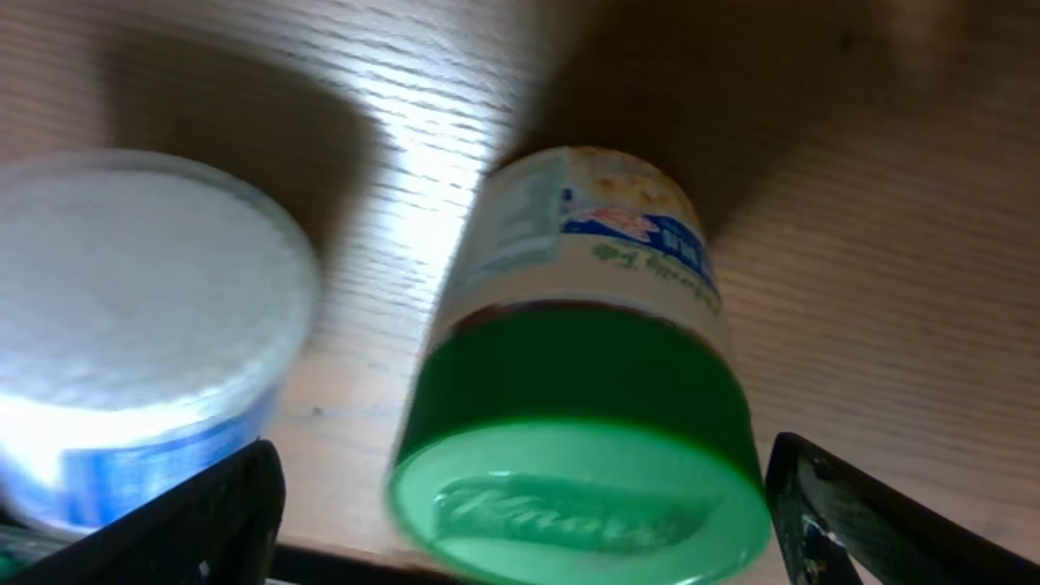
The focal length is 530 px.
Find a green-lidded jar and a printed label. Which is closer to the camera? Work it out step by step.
Green-lidded jar: pixel (576, 478), depth ≈ 8.0 cm
Printed label: pixel (582, 234), depth ≈ 10.2 cm
Compare the depths: 8.0 < 10.2
Closer to the camera: green-lidded jar
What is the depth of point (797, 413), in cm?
19.3
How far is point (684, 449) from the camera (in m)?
0.08
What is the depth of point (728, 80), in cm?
11.9
